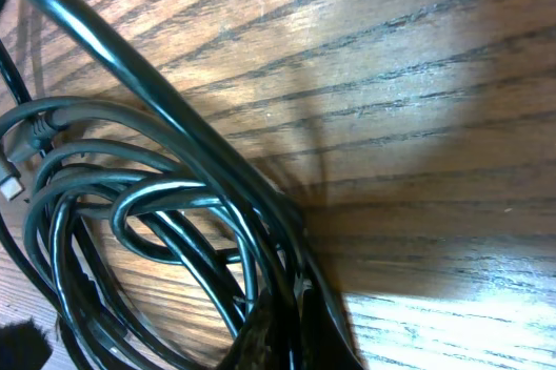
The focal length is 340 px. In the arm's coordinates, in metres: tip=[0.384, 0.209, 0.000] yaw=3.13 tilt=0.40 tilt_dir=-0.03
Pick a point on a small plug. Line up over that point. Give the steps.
Small plug: at (8, 185)
Where the gripper would land: (311, 284)
Gap right in the picture ≈ -0.137 m
Gap up in the picture ≈ 0.009 m
Picture right, in the arm's axes = (cos(yaw), sin(yaw)) = (cos(3.13), sin(3.13)) = (-1.000, 0.012)
Picture up, in the arm's axes = (-sin(yaw), cos(yaw)) = (-0.012, -1.000)
Move = gap right × picture right + gap up × picture up = -0.137 × (-1.000, 0.012) + 0.009 × (-0.012, -1.000) = (0.137, -0.011) m
Goal = tip + move = (0.384, 0.209) + (0.137, -0.011) = (0.521, 0.198) m
Length of the move = √(0.137² + (-0.011)²) = 0.137 m
Lined up before moving (within 0.02 m)? 0.137 ≥ 0.02, so no
